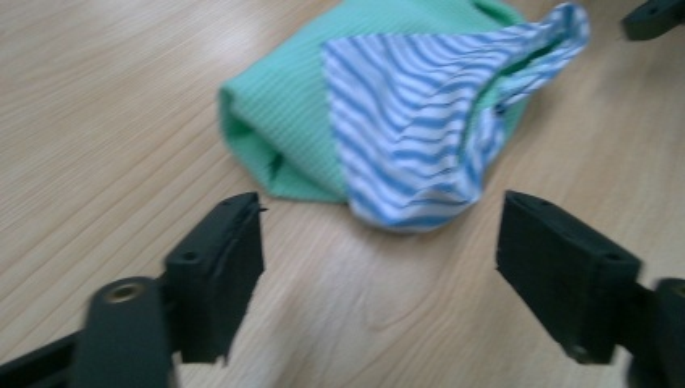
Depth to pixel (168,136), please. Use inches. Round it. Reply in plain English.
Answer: The camera sees pixel (168,136) at a depth of 7 in.
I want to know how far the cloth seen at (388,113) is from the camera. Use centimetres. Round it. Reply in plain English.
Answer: The cloth seen at (388,113) has a depth from the camera of 16 cm.
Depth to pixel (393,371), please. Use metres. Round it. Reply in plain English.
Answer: Pixel (393,371) lies at roughly 0.12 m from the camera.
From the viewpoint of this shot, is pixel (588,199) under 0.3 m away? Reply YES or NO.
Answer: YES.
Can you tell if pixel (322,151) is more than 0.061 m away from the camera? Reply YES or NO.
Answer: YES.
